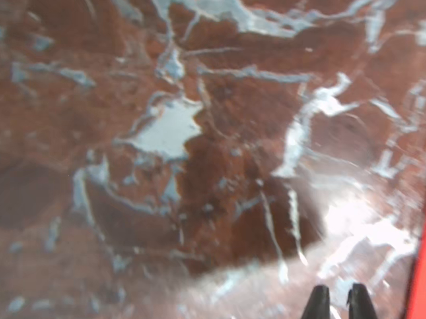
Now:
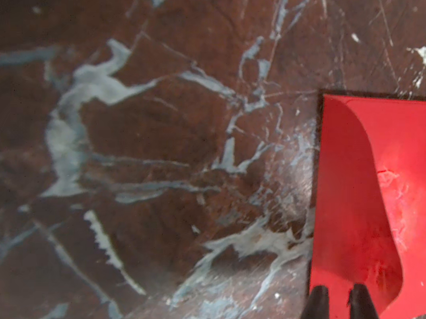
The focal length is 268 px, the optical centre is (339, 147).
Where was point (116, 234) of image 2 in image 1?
[303, 211]
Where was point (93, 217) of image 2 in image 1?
[294, 195]
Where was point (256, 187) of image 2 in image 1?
[395, 191]
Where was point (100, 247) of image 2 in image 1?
[290, 218]
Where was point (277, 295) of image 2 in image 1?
[386, 285]
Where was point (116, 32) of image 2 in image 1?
[344, 68]
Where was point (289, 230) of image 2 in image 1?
[408, 230]
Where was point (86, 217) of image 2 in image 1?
[290, 194]
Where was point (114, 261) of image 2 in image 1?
[295, 232]
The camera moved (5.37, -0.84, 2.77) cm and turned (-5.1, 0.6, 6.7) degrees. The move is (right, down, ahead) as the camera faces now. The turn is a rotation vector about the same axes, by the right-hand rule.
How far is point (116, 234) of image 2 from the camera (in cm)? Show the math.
Match in image 1: (303, 211)
Lens distortion: small, but non-square pixels can throw off triangulation
Depth by eye ≈ 8.0 cm
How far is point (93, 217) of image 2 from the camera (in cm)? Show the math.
Match in image 1: (294, 195)
Lens distortion: small, but non-square pixels can throw off triangulation
Depth by eye ≈ 7.6 cm
